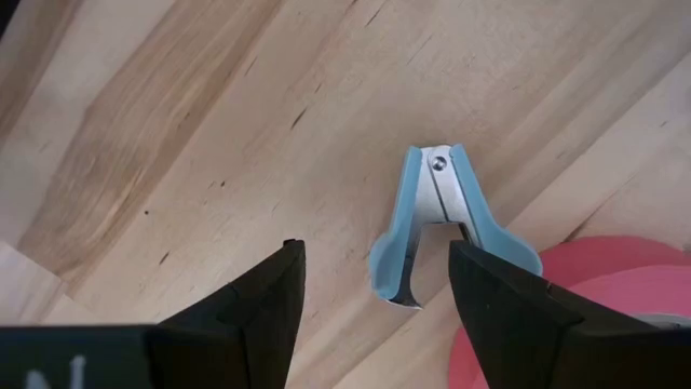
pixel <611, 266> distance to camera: 0.113 metres.
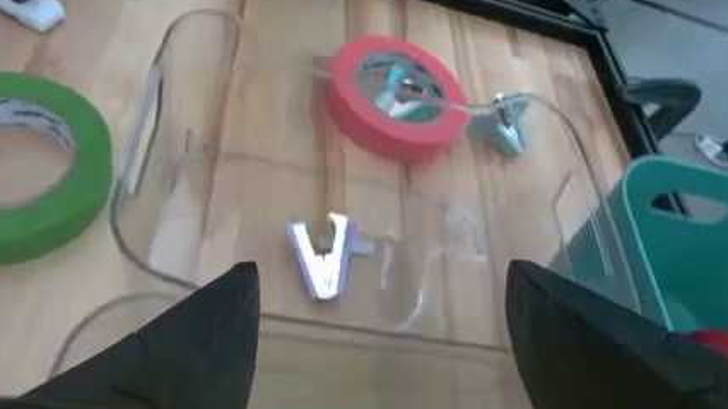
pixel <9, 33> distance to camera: 0.374 metres.
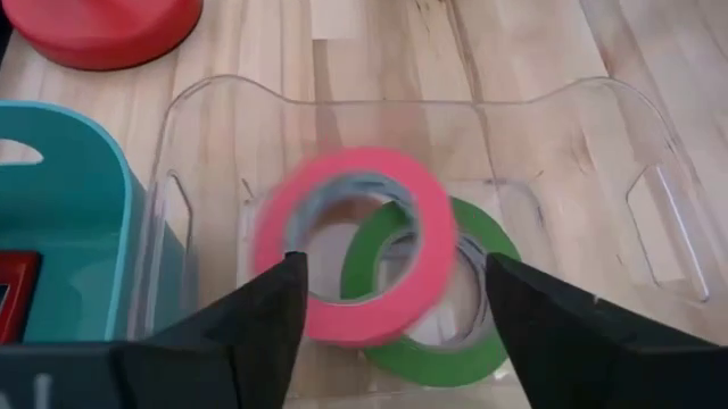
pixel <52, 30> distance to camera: 0.276 metres.
